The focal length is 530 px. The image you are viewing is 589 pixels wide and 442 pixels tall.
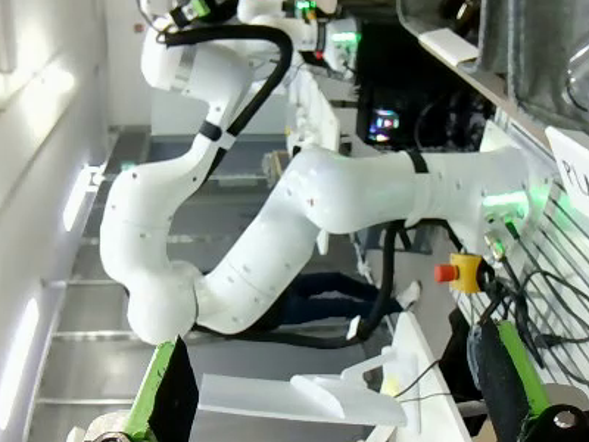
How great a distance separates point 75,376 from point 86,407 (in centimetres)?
29.8

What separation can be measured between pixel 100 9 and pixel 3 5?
6.961ft

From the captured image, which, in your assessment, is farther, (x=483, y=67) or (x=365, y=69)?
(x=365, y=69)

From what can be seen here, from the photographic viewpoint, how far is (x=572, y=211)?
0.744 m

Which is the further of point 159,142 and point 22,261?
point 159,142

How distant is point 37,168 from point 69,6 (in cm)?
166.9

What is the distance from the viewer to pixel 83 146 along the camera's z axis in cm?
505.0

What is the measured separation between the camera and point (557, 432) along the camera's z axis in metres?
0.091

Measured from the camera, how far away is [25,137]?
3.672m

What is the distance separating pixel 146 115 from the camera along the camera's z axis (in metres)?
5.923

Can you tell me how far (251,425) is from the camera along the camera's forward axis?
11.264 feet

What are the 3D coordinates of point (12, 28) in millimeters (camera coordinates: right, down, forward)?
(-2071, -1394, 3387)

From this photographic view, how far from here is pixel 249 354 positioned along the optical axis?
12.949 feet

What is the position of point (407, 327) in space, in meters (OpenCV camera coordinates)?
(0.247, 0.235, 1.150)

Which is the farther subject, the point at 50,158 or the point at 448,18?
the point at 50,158

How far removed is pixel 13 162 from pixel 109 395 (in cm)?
177.8

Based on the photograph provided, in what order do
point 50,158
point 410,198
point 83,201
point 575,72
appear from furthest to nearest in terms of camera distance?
point 83,201 → point 50,158 → point 410,198 → point 575,72

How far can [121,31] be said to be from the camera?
537.5 centimetres

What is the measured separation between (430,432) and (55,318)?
3648 millimetres

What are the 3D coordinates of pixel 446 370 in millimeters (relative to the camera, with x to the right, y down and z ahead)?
(331, 327, 1110)

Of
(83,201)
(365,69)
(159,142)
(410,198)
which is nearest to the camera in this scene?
(410,198)

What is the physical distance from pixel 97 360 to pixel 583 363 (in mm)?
3649

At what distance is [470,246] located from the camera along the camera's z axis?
3.129 feet
